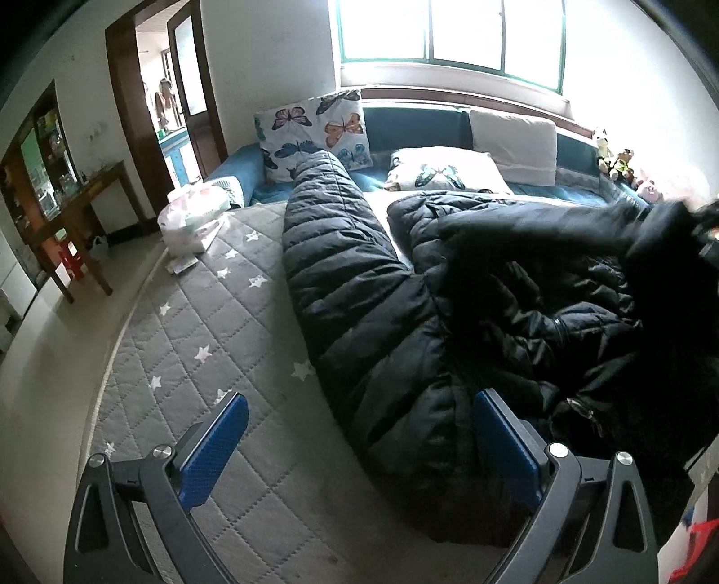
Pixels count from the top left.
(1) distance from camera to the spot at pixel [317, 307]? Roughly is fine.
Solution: 252 mm.
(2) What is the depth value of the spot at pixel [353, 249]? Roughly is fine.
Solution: 281 mm.
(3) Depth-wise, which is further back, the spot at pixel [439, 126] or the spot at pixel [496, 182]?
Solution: The spot at pixel [439, 126].
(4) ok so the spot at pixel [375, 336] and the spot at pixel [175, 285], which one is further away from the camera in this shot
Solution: The spot at pixel [175, 285].
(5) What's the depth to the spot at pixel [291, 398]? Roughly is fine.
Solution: 270 mm.
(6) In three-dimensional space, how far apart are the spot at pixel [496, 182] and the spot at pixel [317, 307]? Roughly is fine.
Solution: 1340 mm.
